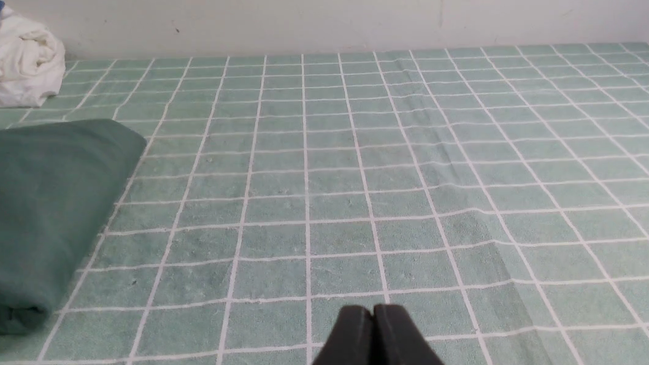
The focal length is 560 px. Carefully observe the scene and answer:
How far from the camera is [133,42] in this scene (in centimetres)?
76.2

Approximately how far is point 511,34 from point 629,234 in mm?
458

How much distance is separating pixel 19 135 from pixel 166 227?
0.428ft

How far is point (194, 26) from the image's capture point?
2.473 feet

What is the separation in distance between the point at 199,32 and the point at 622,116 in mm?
528

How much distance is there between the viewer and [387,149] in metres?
0.519

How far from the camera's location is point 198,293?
0.356 m

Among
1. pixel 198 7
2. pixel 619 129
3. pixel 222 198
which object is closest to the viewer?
pixel 222 198

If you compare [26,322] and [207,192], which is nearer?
[26,322]

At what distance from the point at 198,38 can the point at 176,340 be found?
0.530 m

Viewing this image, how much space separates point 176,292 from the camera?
1.175 feet

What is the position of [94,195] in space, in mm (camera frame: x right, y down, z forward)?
(-159, 10, 397)

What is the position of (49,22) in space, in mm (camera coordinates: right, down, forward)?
(-352, -205, 745)

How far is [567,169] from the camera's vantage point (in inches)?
18.87

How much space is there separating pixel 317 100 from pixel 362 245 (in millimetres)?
274

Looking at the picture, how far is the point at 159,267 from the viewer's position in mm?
380

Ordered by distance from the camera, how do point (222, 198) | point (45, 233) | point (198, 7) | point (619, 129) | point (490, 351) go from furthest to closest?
point (198, 7), point (619, 129), point (222, 198), point (45, 233), point (490, 351)

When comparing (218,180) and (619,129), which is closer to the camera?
(218,180)

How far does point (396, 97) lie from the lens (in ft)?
2.071

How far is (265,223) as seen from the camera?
41.9 cm

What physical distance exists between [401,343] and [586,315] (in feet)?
0.914

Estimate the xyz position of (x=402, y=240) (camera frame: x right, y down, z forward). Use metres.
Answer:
(0.056, 0.042, 0.396)

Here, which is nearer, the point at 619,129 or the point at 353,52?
the point at 619,129
